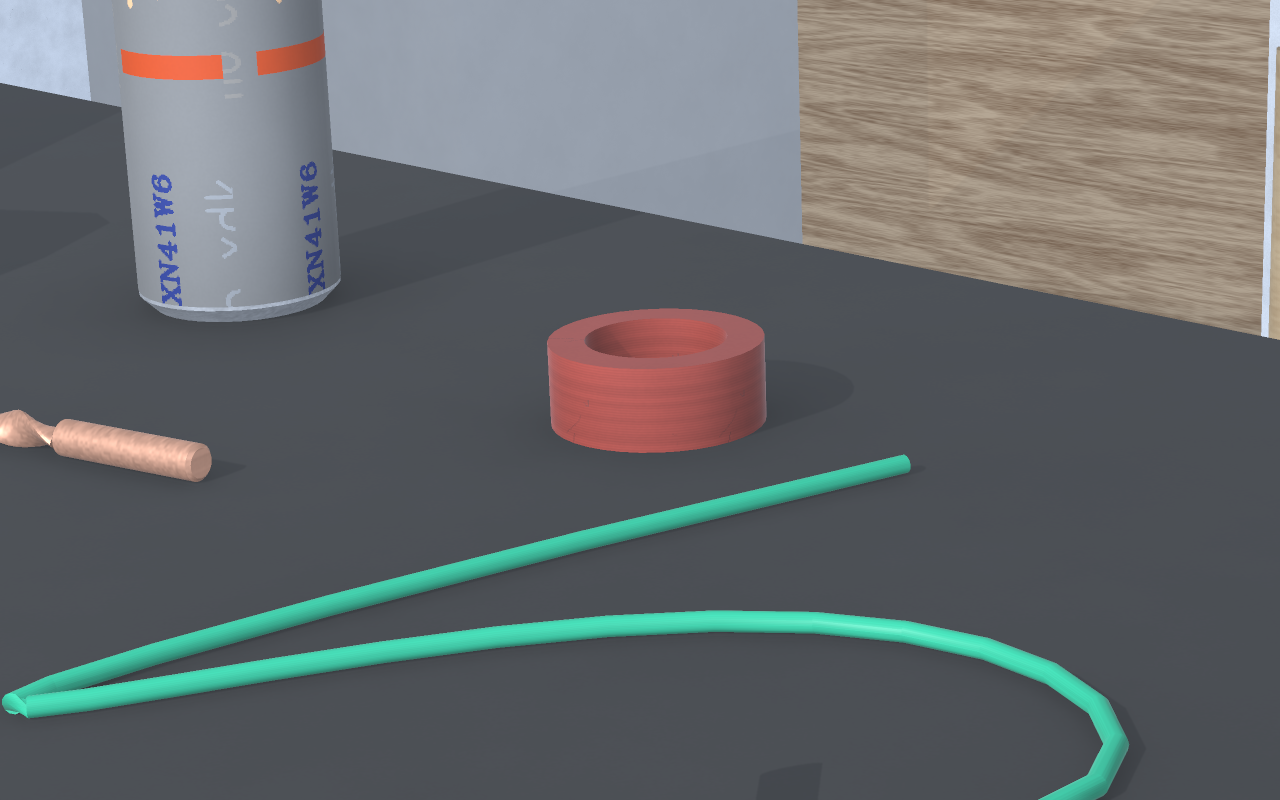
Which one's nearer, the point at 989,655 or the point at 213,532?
point at 989,655
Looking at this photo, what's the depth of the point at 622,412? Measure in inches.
24.6
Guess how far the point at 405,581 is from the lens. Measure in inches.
21.5
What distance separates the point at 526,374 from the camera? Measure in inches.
27.0
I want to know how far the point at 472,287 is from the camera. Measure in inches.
30.2
